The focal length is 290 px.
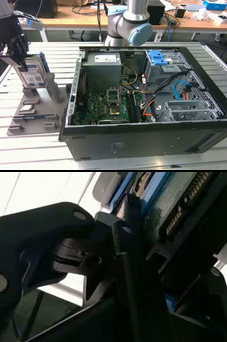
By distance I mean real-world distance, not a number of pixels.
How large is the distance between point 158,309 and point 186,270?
1.59 inches

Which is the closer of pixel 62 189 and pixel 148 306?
pixel 148 306

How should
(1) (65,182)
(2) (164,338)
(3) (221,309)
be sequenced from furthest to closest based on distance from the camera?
(1) (65,182) > (3) (221,309) > (2) (164,338)

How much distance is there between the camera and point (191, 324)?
91mm

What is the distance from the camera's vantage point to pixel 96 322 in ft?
0.253

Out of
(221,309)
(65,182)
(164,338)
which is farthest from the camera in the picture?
(65,182)

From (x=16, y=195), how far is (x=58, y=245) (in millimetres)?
220

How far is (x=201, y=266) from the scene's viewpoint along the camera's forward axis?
4.50 inches

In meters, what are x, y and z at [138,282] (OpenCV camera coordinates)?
(0.007, 0.008, 0.086)

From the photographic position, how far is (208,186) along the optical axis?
9.9 centimetres

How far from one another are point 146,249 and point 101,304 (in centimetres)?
4.0

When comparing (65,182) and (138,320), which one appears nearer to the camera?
(138,320)

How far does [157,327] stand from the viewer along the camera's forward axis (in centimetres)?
7.4

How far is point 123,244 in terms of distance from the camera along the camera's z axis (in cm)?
10.5

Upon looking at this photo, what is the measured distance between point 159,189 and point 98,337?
0.087 metres

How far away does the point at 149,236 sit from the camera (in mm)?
122

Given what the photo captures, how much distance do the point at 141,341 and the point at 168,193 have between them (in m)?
0.077

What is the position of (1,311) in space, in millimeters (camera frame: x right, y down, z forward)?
(-25, 12, 67)

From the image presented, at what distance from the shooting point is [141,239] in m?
0.121

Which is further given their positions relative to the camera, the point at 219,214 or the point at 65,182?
the point at 65,182

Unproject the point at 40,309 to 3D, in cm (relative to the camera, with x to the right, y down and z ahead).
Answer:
(-36.7, 26.5, 151.2)

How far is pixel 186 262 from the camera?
0.114 meters
